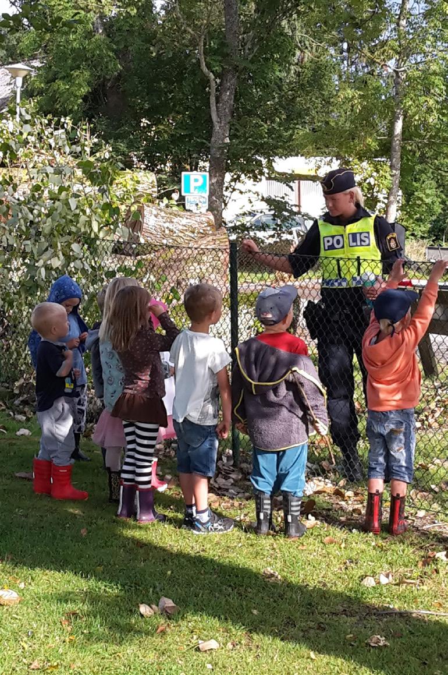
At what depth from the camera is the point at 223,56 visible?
2356 centimetres

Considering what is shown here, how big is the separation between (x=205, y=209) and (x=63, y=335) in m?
12.9

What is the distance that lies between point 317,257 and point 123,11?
21.6 meters

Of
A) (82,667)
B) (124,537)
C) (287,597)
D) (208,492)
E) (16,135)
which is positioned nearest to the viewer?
(82,667)

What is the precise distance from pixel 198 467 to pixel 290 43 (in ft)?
76.0

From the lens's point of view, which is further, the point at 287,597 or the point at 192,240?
the point at 192,240

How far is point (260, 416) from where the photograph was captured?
454 cm

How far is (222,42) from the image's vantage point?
76.5 ft

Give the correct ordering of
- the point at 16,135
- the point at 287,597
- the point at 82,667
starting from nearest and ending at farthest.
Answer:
the point at 82,667, the point at 287,597, the point at 16,135

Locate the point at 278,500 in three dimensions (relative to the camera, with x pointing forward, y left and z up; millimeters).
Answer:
(5328, -370, -1107)

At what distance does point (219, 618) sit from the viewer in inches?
143

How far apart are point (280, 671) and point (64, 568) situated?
1457 mm

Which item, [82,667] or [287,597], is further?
[287,597]

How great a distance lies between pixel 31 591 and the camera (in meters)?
3.87

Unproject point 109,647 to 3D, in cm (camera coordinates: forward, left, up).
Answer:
(334, 49, -132)

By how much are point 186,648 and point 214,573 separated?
80cm

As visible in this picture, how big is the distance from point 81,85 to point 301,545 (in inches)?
887

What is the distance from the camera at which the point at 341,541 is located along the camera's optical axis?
14.9 ft

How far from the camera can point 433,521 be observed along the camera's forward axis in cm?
491

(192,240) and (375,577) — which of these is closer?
(375,577)

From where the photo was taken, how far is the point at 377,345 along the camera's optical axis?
4.50 metres

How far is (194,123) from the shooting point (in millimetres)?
26016

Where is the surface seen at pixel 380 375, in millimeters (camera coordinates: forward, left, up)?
(4559, -912, -220)
